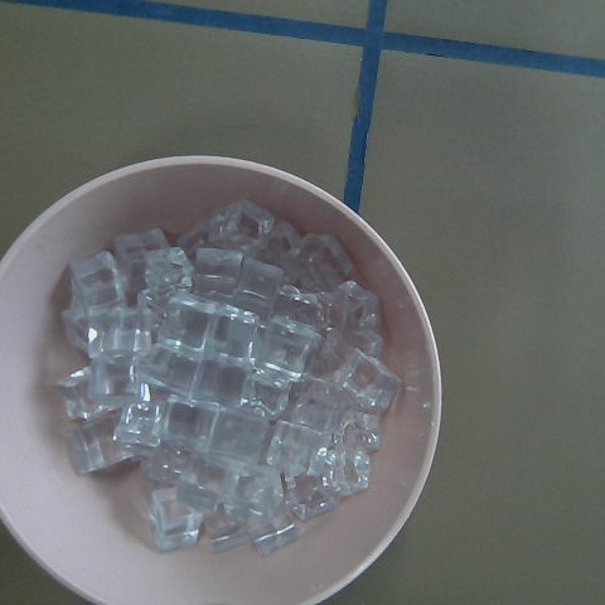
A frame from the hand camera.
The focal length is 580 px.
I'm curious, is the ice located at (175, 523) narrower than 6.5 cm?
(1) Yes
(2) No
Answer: 1
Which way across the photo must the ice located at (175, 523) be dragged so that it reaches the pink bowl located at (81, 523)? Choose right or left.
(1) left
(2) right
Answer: 1
